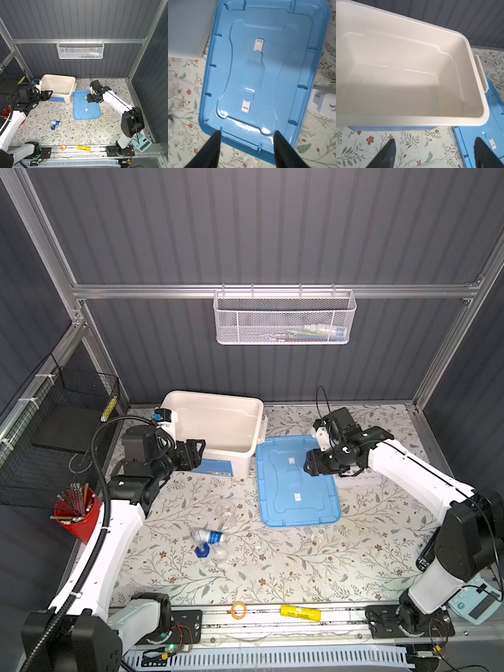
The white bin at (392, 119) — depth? Approximately 17.9 centimeters.
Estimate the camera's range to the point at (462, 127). Approximately 37.6 centimeters.
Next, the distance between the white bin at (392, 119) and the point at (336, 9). Approximately 24.1 centimeters.
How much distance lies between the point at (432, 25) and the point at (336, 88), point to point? Approximately 27.0 centimeters.
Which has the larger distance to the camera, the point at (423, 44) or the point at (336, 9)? The point at (423, 44).
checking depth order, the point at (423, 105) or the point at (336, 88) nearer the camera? The point at (336, 88).
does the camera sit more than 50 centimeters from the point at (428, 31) No.
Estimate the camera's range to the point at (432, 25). Approximately 30.3 centimeters.
